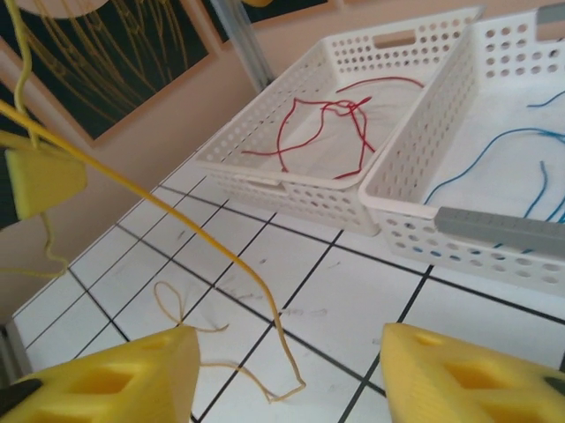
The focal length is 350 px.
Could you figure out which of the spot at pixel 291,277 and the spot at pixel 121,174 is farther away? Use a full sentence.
As for the spot at pixel 291,277 and the spot at pixel 121,174, the farther away is the spot at pixel 121,174.
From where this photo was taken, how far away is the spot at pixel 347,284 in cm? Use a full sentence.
The camera sees the spot at pixel 347,284 at a depth of 31.7 cm.
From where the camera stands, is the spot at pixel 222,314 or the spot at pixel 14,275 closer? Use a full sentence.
Of the spot at pixel 222,314 and the spot at pixel 14,275, the lower depth value goes to the spot at pixel 222,314.
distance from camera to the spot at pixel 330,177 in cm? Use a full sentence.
The distance from the camera to the spot at pixel 330,177 comes out to 43.3 cm.
